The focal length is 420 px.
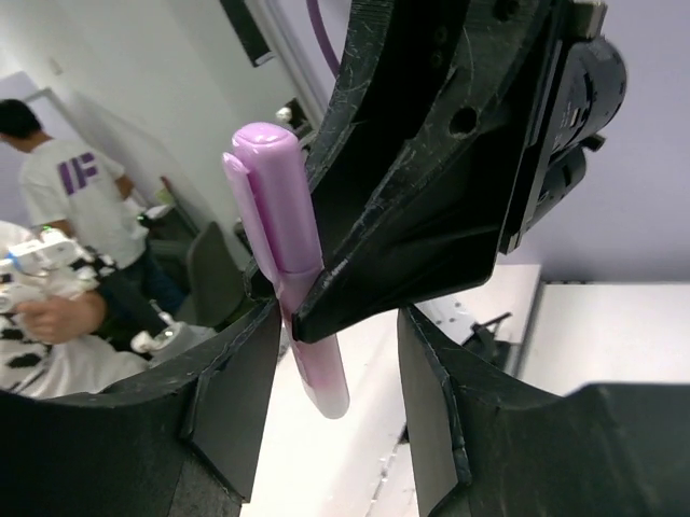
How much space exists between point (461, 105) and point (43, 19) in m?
2.980

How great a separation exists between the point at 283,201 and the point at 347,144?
48mm

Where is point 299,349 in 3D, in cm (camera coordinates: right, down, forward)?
(-2.0, 3.4, 15.2)

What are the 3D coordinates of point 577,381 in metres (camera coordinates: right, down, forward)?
(0.326, 0.185, 0.614)

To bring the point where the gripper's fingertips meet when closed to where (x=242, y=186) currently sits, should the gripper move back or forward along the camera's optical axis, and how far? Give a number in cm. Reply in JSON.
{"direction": "back", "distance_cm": 3.6}

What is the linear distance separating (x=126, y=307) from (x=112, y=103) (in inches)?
74.90

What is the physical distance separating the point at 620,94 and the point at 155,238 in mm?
2785

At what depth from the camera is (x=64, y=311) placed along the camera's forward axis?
789 mm

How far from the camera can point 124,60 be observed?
2306mm

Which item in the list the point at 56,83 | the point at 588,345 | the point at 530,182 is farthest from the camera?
the point at 56,83

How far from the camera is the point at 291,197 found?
115 millimetres

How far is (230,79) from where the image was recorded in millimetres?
2552

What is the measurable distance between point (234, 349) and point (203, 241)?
1883 mm

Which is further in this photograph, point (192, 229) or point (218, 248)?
point (192, 229)

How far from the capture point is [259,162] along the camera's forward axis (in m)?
0.107

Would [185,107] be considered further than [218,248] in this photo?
Yes

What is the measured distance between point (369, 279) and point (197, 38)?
8.990 feet

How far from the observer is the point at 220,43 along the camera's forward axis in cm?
241.6

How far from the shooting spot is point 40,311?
76.6 centimetres

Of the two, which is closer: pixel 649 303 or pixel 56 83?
pixel 649 303

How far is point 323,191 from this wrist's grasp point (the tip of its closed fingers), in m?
0.043

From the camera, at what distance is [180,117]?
2.508m

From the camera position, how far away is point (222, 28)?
235.7cm

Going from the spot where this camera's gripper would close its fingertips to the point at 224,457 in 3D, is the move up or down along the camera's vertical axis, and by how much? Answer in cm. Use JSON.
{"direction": "down", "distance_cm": 2.2}

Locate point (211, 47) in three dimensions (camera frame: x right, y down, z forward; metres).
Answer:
(-0.829, -1.207, 2.438)

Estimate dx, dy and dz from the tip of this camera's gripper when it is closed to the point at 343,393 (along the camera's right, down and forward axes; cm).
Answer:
(0.1, 3.7, 2.3)

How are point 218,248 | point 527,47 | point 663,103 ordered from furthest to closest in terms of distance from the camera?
point 218,248, point 663,103, point 527,47
